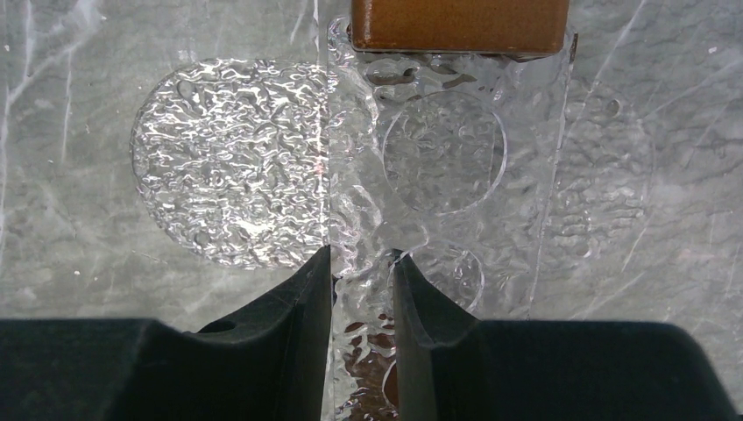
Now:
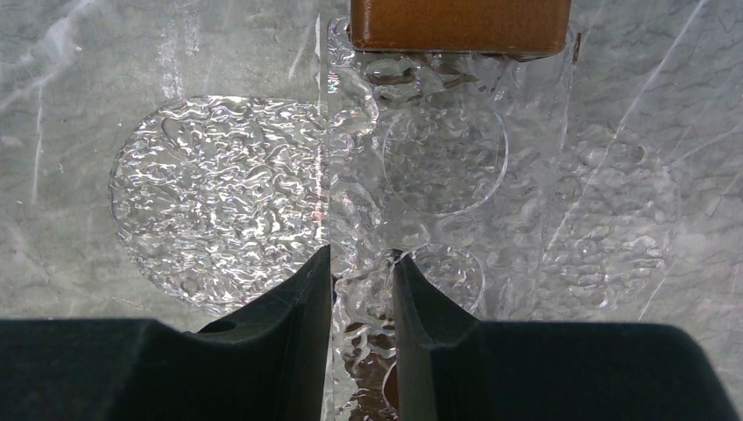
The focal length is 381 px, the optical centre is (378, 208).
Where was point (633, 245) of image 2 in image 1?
[613, 196]
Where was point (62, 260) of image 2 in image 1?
[88, 216]
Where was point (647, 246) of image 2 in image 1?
[626, 196]
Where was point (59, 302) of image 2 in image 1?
[84, 255]
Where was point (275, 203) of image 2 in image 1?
[279, 157]
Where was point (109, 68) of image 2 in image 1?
[131, 36]
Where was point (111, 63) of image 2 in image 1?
[132, 31]
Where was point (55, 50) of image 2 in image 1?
[83, 20]
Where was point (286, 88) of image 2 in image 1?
[288, 50]
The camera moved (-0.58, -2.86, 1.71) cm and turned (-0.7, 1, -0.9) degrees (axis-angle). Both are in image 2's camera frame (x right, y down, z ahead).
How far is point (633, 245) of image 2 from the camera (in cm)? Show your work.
Same point in image 1: (613, 196)
Lens distortion: small
With the camera's turn undone = (613, 196) rotated by (0.7, -1, 0.9) degrees = (604, 195)
Parallax in y = 195 - 245 = -50 px
Pixels from centre = 195 - 208 = -13 px
Depth = (focal length × move down - pixels from centre × move ahead) / parallax = (381 × (-2.86) - (-13) × 1.71) / (-50) = (-1089.66 - (-22.23)) / (-50) = -1067.43 / (-50) = 21.3 cm
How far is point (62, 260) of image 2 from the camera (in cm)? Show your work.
Same point in image 1: (88, 216)
Lens distortion: small
With the camera's turn undone = (88, 216) rotated by (0.7, -1, 0.9) degrees = (77, 207)
Parallax in y = 207 - 260 = -53 px
Pixels from centre = 207 - 208 = -1 px
Depth = (focal length × move down - pixels from centre × move ahead) / parallax = (381 × (-2.86) - (-1) × 1.71) / (-53) = (-1089.66 - (-1.71)) / (-53) = -1087.95 / (-53) = 20.5 cm
